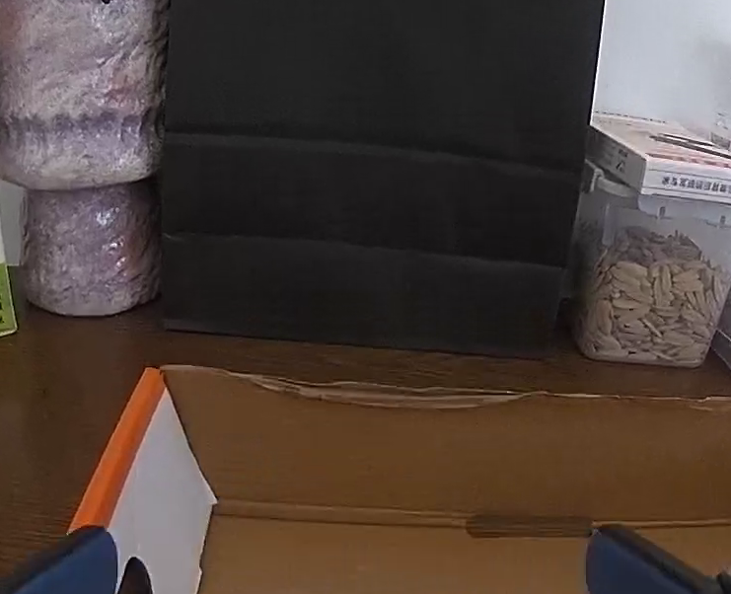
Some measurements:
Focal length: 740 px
Depth reading at the spot at pixel 431,439, in cm? Format: JSON
Answer:
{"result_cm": 29.4}
Depth reading at the spot at pixel 130,308, in cm? Format: JSON
Answer:
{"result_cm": 49.2}
Depth reading at the spot at pixel 62,27, in cm? Format: JSON
Answer:
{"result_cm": 38.8}
Depth reading at the spot at pixel 686,374, in cm? Format: JSON
Answer:
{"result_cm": 47.0}
Depth reading at the spot at pixel 243,24, in cm? Format: JSON
Answer:
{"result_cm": 40.8}
Depth reading at the spot at pixel 414,66, in cm? Format: JSON
Answer:
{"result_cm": 41.4}
